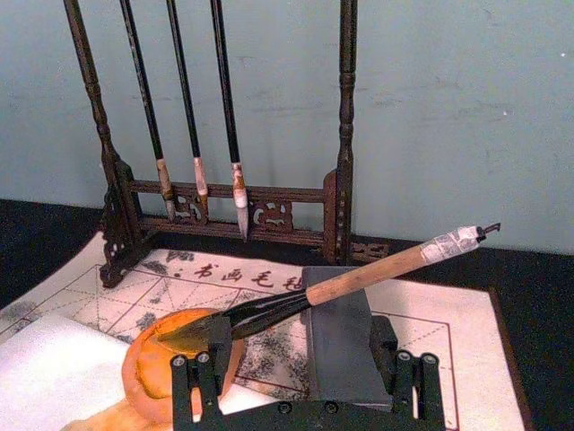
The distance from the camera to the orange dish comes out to 27 cm.
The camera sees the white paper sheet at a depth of 29 cm.
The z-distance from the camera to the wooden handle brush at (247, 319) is 23 cm.
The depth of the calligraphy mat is 31 cm.
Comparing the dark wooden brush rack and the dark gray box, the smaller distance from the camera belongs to the dark gray box.
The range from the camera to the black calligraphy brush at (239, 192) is 34 cm.
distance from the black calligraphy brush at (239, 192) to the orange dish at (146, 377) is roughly 17 cm
